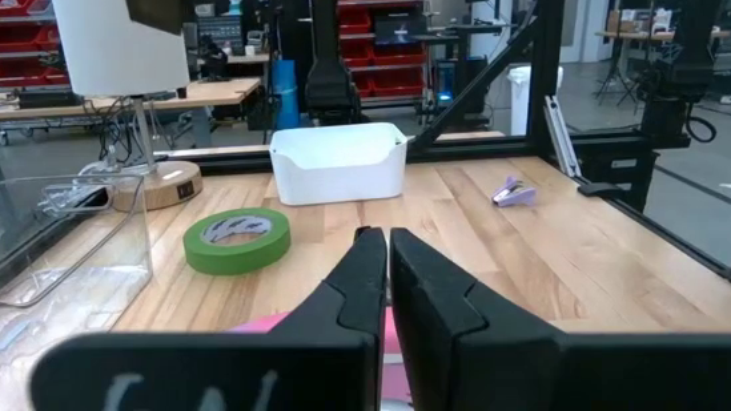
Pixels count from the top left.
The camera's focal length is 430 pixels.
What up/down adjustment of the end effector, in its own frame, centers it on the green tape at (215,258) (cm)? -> down 18.0 cm
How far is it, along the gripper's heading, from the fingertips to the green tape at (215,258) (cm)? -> 29.7 cm
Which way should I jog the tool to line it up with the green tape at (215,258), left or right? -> left
